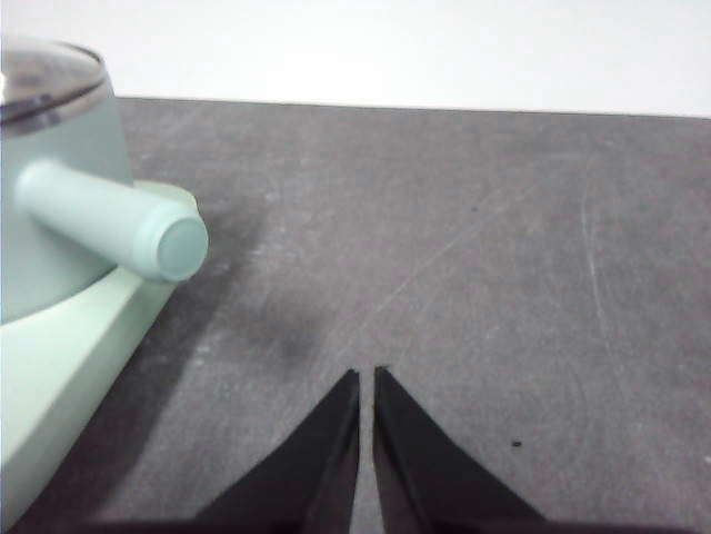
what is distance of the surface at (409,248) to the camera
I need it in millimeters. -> 392 millimeters
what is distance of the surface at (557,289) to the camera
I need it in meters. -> 0.352 meters
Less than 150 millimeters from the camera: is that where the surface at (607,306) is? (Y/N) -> N
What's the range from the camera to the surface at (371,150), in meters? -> 0.559 meters
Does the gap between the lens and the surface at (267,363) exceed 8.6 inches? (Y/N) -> Y
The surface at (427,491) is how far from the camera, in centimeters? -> 7.2 centimeters
